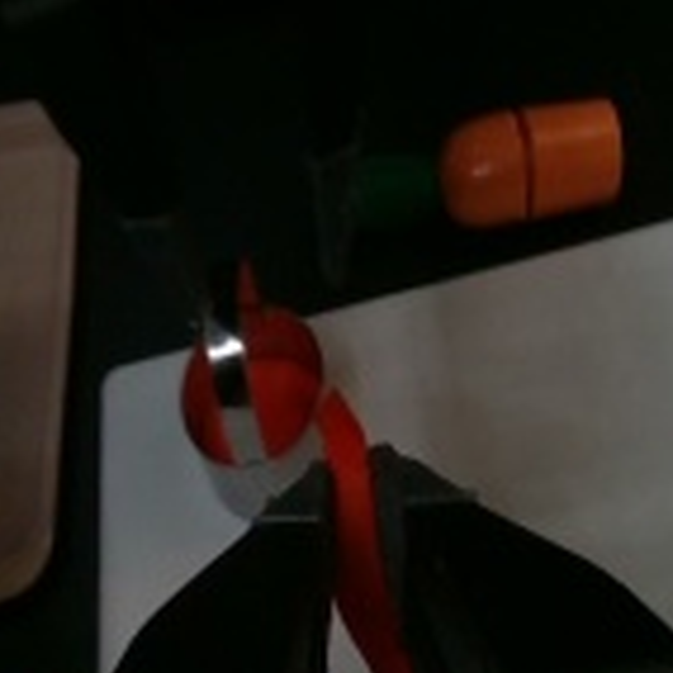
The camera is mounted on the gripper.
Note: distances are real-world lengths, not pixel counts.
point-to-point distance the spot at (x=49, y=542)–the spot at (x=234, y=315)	11.7 centimeters.
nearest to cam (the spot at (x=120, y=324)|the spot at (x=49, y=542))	The spot at (x=49, y=542).
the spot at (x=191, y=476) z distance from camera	31.6 centimeters.
